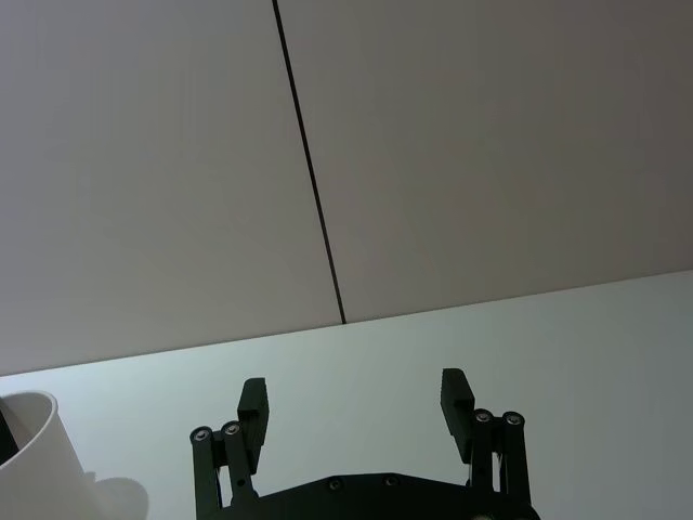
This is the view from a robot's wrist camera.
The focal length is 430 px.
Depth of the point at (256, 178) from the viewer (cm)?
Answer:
43.2 centimeters
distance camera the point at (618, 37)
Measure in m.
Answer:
0.364 meters
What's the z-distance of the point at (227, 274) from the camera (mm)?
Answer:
482 millimeters
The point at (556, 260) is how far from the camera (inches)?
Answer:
18.9 inches
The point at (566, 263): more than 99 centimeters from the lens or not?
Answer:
No
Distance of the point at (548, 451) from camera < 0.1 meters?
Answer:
No
